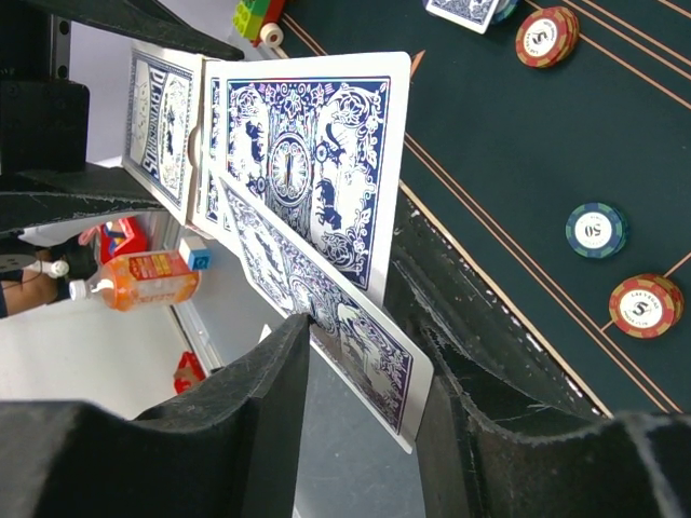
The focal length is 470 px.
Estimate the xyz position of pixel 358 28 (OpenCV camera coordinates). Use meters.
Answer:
(0.015, -0.246, 0.502)

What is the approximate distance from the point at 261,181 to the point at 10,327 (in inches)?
115.14

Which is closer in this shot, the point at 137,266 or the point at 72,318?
the point at 137,266

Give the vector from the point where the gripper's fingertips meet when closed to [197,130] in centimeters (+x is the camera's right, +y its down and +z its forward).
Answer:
(-6.0, -7.8, 3.4)

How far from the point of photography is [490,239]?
0.411m

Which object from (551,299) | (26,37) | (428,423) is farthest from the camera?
(551,299)

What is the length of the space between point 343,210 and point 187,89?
0.319ft

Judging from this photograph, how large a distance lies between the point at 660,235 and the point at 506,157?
13.2 centimetres

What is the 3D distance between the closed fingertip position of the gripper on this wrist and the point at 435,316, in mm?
329

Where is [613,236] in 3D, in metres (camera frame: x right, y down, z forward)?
(0.189, -0.016, 0.323)

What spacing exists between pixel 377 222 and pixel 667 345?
299 mm

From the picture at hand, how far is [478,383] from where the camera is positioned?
88mm

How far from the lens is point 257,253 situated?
15.8 cm

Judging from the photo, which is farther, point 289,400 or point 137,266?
point 137,266

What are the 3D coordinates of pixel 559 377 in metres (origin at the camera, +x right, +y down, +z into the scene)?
(0.176, 0.097, 0.376)

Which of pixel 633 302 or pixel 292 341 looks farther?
pixel 633 302

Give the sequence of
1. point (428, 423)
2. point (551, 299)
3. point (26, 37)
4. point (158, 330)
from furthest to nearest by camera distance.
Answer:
point (158, 330) > point (551, 299) > point (26, 37) > point (428, 423)

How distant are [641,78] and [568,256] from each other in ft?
0.436

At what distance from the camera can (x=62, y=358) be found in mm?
2473

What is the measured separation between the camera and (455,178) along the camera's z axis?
0.432m

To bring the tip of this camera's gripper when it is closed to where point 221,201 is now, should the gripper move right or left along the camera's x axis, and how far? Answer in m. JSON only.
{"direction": "left", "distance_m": 0.048}

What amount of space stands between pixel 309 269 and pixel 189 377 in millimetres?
2556

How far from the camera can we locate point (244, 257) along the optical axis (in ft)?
0.551

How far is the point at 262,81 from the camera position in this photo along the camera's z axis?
147 millimetres

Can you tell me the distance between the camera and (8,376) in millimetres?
2312

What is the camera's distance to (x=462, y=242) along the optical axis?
43.4 centimetres

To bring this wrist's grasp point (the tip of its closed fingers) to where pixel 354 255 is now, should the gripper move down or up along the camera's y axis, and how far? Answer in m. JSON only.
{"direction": "up", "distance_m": 0.029}
